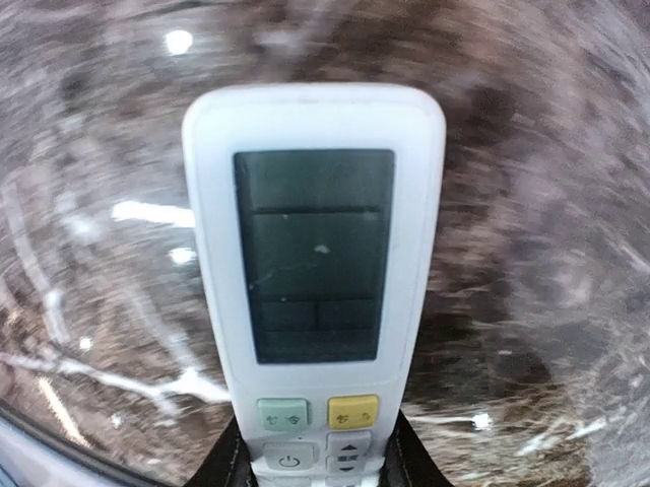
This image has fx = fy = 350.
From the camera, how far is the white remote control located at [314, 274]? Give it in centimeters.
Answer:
5.6cm
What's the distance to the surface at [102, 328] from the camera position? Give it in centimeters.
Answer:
10.7cm
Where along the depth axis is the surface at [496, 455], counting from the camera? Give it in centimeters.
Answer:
11.3cm
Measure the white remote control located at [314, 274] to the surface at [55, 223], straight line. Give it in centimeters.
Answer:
9.1cm
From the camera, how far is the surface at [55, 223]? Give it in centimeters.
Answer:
9.0cm
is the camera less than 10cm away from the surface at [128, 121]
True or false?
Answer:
True
